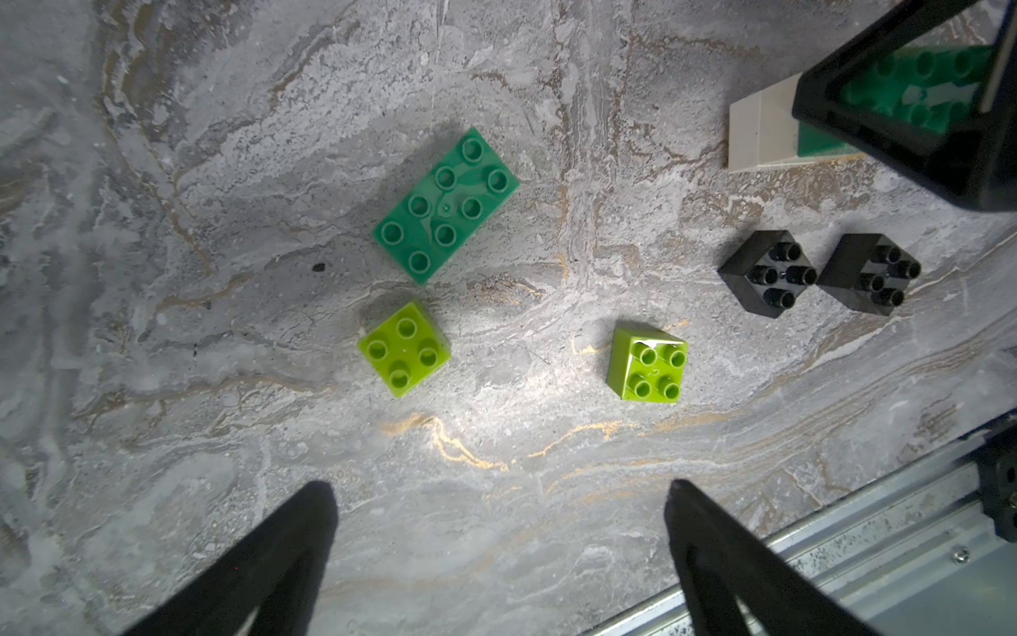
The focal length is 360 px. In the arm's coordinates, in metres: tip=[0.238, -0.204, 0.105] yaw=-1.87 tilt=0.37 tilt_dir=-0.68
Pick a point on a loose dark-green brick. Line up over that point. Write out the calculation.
Loose dark-green brick: at (445, 207)
Spot straight below the gripper: (477, 383)
Offset right in the image: about -0.014 m
Offset up in the image: about 0.082 m
Image right, in the arm's axes = (cos(yaw), sin(yaw)) = (cos(-1.87), sin(-1.87)) = (-0.295, -0.956)
Image up, in the arm's axes = (-sin(yaw), cos(yaw)) = (0.956, -0.295)
Move = offset right * image right + offset up * image up = -0.014 * (-0.295, -0.956) + 0.082 * (0.956, -0.295) = (0.083, -0.011) m
New position = tip + move = (0.238, -0.204) + (0.083, -0.011) = (0.321, -0.215) m
Length of the move = sqrt(0.083^2 + (-0.011)^2) = 0.084 m
Lined up before the move (within 0.02 m)? 0.084 >= 0.02, so no
